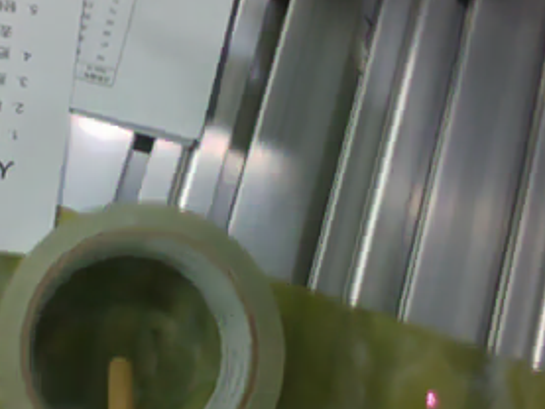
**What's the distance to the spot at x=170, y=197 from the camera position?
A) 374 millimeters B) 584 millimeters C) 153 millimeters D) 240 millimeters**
A

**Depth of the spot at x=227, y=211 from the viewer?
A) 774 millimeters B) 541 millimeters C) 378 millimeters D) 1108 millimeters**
C

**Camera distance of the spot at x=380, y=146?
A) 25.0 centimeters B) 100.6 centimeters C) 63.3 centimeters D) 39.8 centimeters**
D

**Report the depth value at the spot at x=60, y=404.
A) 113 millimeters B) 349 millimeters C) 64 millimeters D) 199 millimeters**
B

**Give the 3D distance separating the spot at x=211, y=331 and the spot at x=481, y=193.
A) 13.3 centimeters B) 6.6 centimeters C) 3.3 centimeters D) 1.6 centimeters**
A

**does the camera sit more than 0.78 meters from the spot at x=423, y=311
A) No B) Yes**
A

